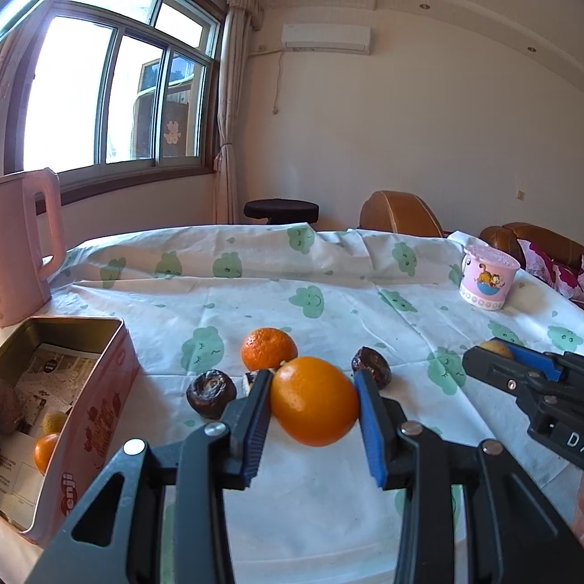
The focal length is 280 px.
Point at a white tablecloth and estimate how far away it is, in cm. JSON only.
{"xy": [276, 296], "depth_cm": 35.0}
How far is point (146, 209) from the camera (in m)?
1.353
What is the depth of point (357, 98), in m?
1.891
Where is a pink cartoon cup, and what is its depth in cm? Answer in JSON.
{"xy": [488, 281], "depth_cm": 36.3}
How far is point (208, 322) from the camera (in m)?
0.285
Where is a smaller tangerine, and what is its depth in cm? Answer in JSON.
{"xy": [268, 348], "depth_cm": 21.4}
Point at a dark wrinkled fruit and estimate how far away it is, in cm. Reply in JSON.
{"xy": [210, 393], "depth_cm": 17.7}
